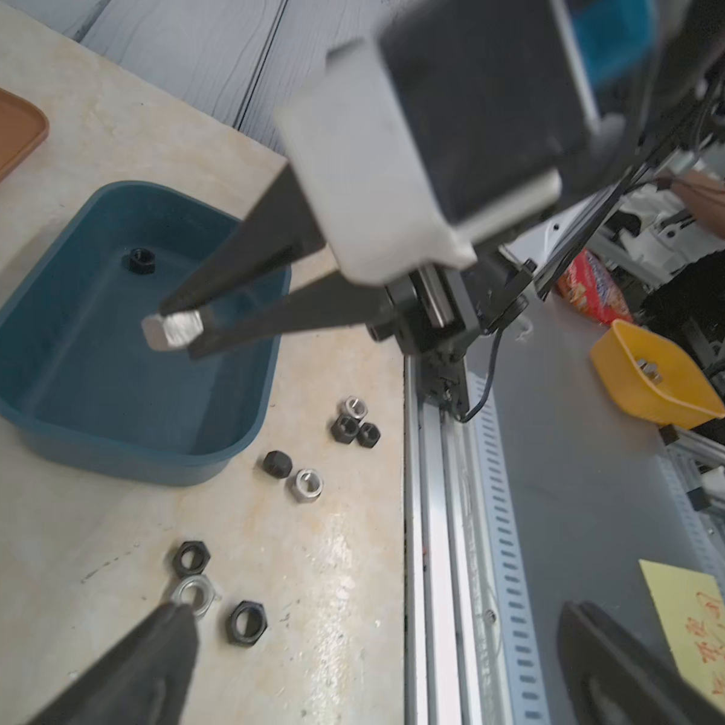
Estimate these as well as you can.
<question>Should the end effector go left or right so it's aligned with the small black nut located at x=344, y=429?
A: right B: left</question>
<answer>B</answer>
<question>Is the silver nut located at x=308, y=481 rightward of where the gripper currently is?
A: Yes B: No</question>
<answer>B</answer>
<question>How far ahead of your fingertips is the small black nut located at x=344, y=429, counting only the way the gripper faces?
A: 38.9cm B: 26.8cm C: 56.4cm</question>
<answer>B</answer>
